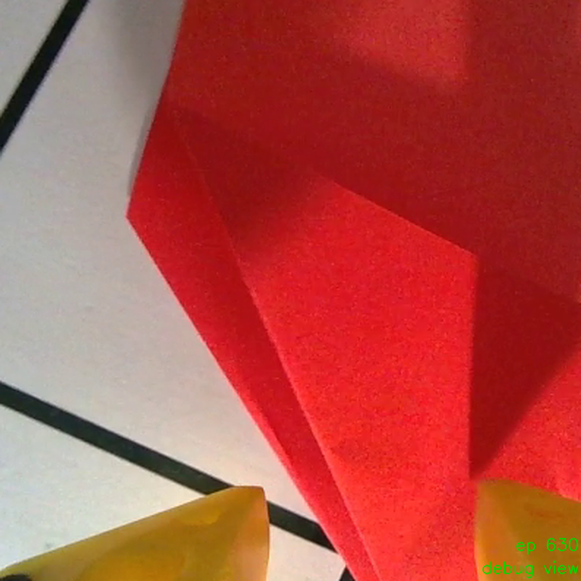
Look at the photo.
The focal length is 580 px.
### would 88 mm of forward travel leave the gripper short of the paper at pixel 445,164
nope

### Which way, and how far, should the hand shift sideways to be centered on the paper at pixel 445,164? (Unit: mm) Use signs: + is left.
-16

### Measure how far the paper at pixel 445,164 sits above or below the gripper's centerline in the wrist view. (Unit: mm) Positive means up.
+44

